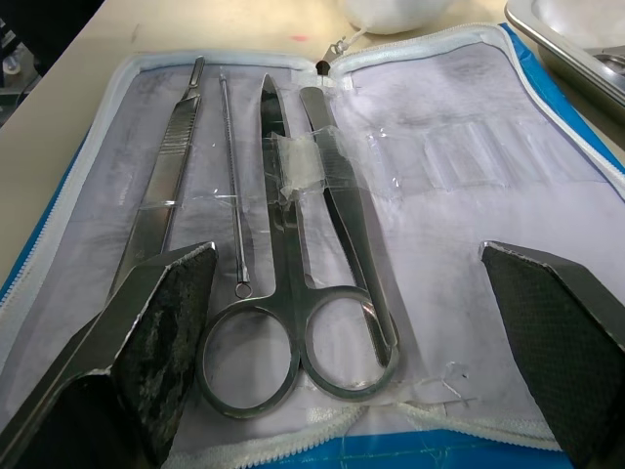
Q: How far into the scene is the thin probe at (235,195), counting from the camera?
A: 4.6 in
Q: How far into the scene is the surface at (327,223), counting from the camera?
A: 4.4 in
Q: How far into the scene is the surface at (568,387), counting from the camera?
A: 2.6 in
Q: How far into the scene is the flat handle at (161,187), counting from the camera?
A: 4.6 in
